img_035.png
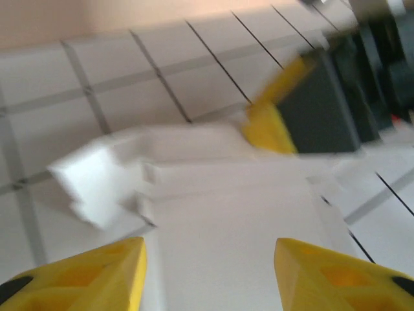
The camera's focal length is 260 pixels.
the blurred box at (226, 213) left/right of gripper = Right.
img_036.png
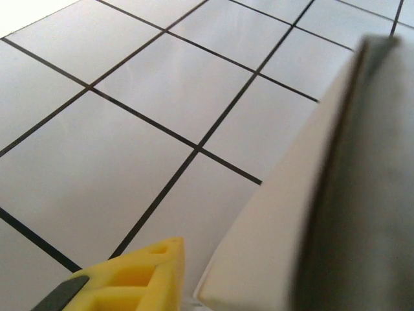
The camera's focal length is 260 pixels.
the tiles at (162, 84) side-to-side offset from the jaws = Left by 3.8cm.
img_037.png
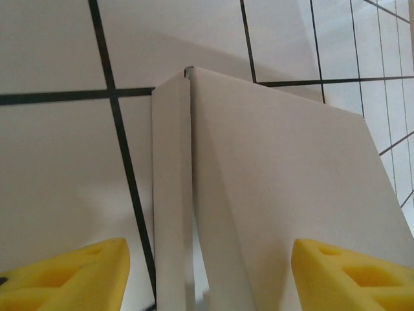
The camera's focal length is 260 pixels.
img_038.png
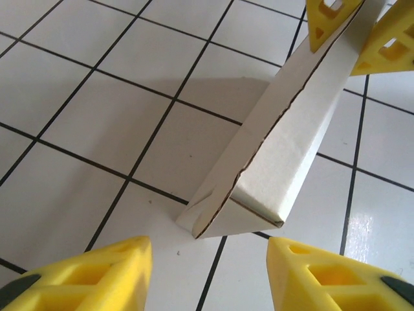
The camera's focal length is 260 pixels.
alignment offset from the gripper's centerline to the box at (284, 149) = Right by 3.3cm, then up by 2.6cm.
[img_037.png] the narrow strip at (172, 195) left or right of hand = Left.
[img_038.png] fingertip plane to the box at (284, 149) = 3.2cm.
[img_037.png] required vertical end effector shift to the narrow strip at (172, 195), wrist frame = Up by 1.0cm.
